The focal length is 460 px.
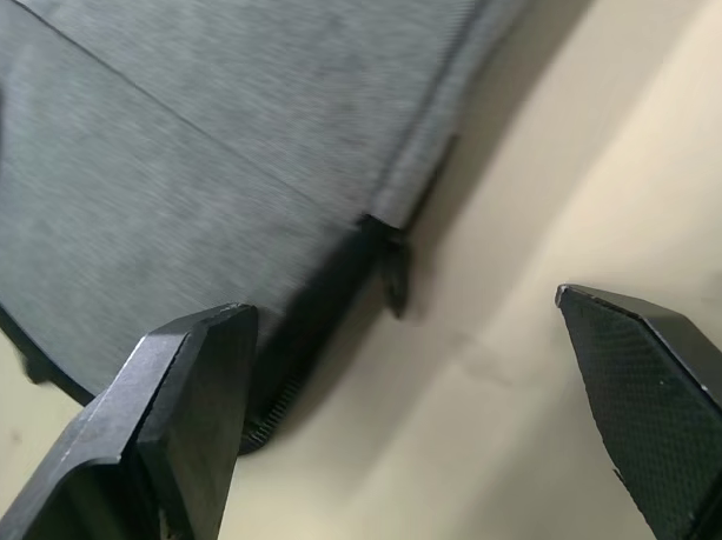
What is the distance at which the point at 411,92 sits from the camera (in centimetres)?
9.6

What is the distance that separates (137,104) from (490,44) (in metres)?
0.090

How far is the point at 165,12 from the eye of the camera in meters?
0.118

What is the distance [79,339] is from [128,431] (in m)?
0.082

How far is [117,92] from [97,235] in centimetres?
3.9

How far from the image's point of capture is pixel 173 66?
0.116m

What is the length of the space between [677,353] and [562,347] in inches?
1.35

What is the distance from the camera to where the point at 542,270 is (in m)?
0.105

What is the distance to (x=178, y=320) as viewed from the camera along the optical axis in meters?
0.080

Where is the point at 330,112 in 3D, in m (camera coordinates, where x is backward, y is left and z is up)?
(-0.100, 0.007, 0.034)

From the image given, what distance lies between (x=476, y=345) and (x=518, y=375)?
12mm

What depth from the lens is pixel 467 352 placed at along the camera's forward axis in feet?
0.359

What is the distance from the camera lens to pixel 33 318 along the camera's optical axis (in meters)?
0.134

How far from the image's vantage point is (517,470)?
9.8 cm

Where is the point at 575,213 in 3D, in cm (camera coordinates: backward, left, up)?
(-10.3, -4.8, 1.3)

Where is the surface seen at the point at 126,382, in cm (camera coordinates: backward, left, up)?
(-6.3, 3.2, -1.5)

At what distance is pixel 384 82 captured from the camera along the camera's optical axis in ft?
0.315

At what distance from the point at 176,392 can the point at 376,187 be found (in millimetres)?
59
